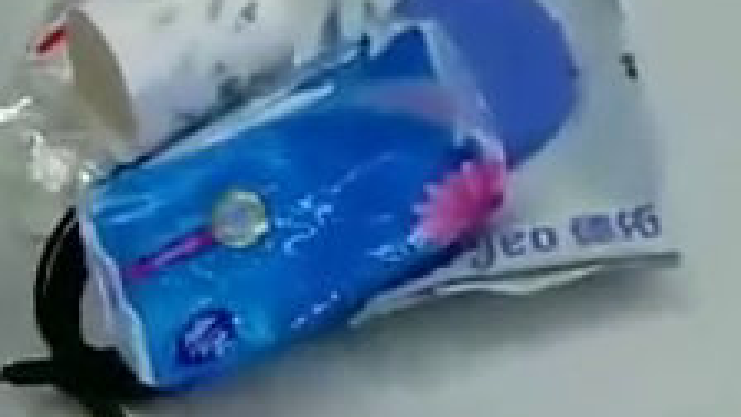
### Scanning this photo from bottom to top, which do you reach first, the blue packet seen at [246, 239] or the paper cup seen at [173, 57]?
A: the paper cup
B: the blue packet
B

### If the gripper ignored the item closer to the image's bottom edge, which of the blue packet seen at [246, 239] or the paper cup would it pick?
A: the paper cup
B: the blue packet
A

